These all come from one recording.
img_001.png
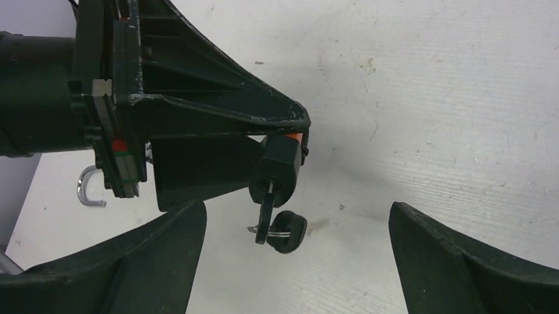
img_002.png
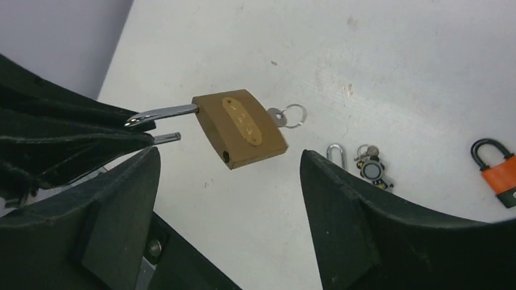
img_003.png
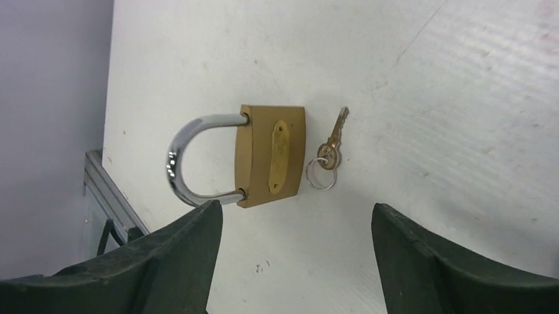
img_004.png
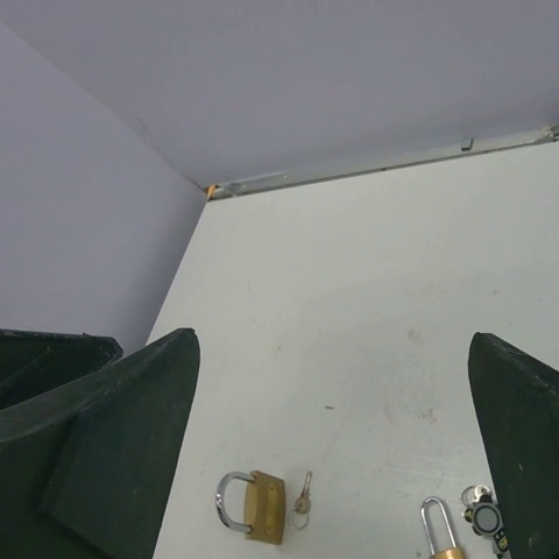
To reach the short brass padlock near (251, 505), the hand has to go left.
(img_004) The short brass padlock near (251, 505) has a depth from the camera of 51.8 centimetres.
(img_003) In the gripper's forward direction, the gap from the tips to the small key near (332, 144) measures 7.6 centimetres.
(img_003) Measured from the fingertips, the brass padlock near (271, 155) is 8.2 centimetres away.
